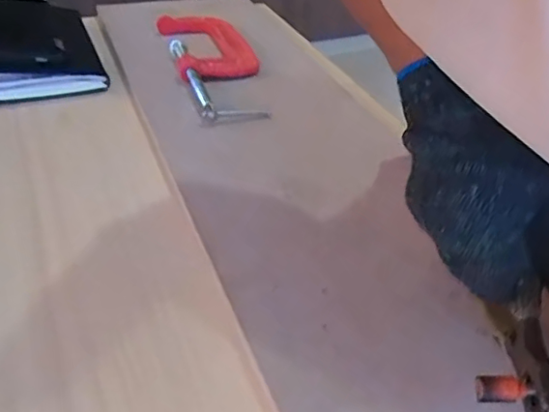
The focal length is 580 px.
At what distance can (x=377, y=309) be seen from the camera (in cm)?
38.1

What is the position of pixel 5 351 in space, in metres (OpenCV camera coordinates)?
(-0.156, 0.087, 0.376)

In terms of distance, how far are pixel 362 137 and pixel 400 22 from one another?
0.28 m

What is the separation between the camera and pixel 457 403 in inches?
12.35

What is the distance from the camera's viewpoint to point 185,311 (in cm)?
39.2

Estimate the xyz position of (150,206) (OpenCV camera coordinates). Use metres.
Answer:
(-0.095, 0.000, 0.490)

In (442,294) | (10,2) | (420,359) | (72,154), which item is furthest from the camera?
(10,2)

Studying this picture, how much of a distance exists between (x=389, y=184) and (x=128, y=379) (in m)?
0.26

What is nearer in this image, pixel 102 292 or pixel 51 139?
pixel 102 292

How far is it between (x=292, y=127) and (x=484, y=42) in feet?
1.16

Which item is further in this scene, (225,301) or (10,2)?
(10,2)

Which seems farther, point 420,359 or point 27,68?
point 27,68

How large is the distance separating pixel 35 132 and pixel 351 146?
0.30 meters

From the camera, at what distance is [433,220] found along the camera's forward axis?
0.29 metres

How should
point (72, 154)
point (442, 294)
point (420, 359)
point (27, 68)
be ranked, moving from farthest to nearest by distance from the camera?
point (27, 68) → point (72, 154) → point (442, 294) → point (420, 359)

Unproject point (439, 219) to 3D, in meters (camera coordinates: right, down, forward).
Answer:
(0.086, 0.006, 0.289)

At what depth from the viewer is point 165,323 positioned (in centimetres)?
38.7

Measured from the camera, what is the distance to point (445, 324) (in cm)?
36.5

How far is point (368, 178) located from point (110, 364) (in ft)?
0.83

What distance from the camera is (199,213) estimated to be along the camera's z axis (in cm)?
47.0

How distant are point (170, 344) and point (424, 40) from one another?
236 millimetres

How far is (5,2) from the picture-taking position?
28.40 inches

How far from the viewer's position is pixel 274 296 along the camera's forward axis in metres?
0.39
